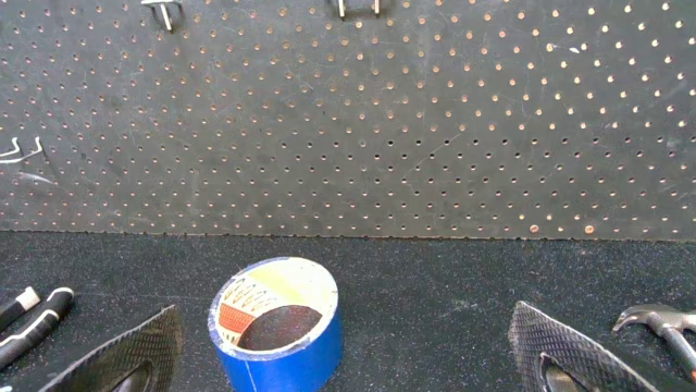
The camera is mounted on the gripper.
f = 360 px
the perforated pegboard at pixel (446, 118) depth along approach from the jaw tips: 245 millimeters.
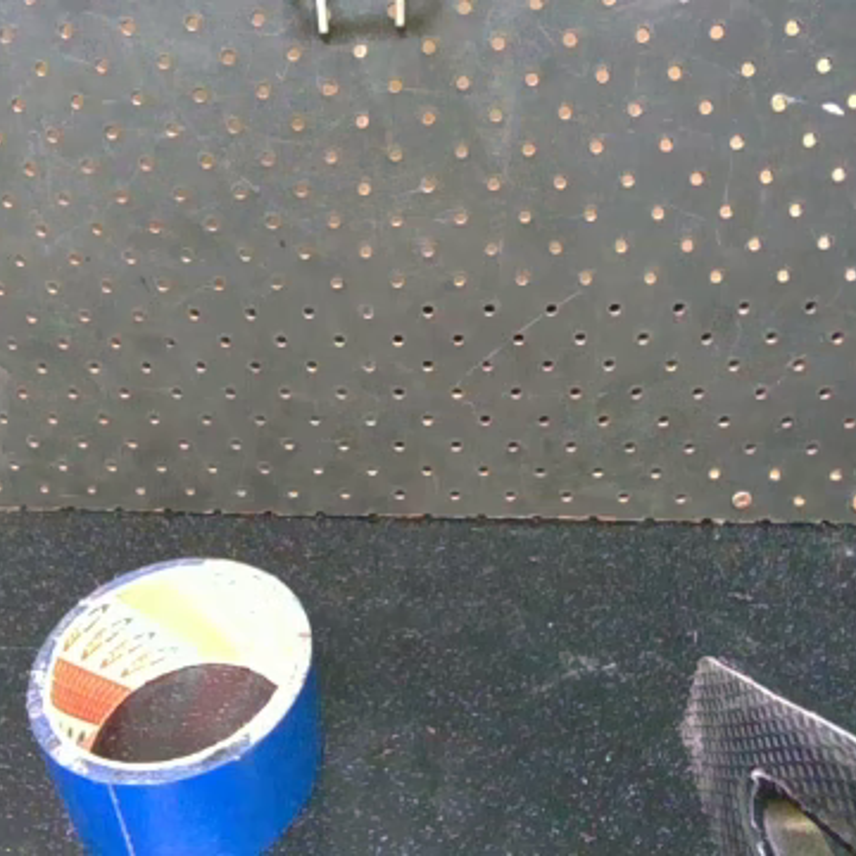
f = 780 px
the perforated pegboard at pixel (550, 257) depth along approach from the jaw tips: 245 millimeters.
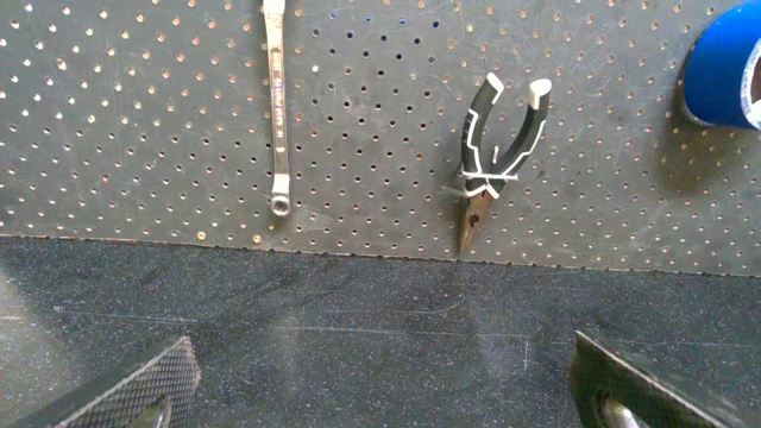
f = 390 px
the wrench depth along approach from the jaw tips: 238 millimeters.
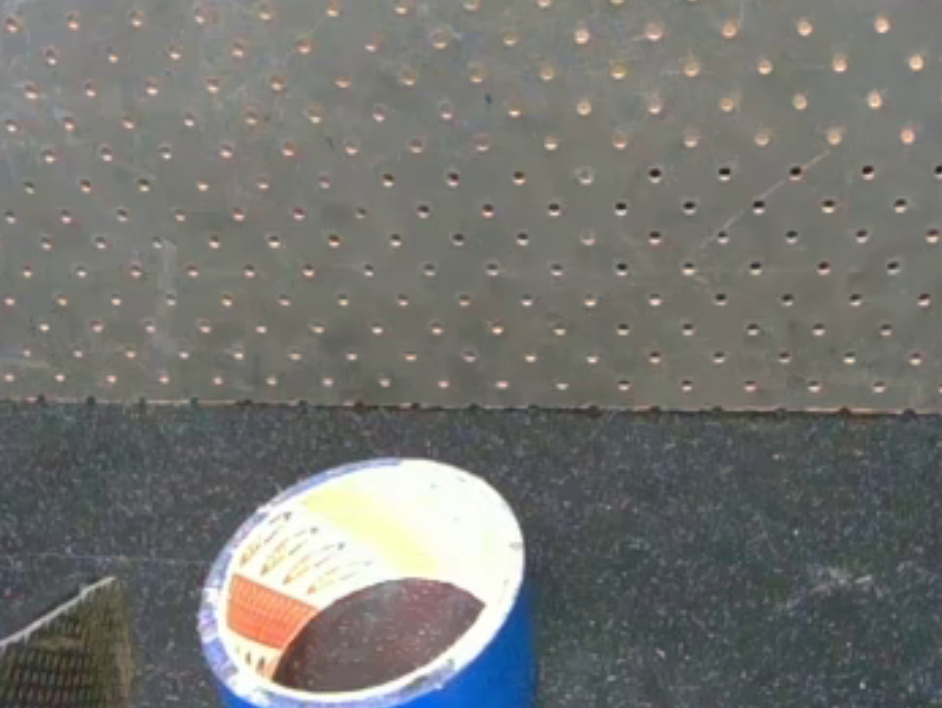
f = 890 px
the perforated pegboard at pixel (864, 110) depth along approach from the jaw tips: 243 millimeters.
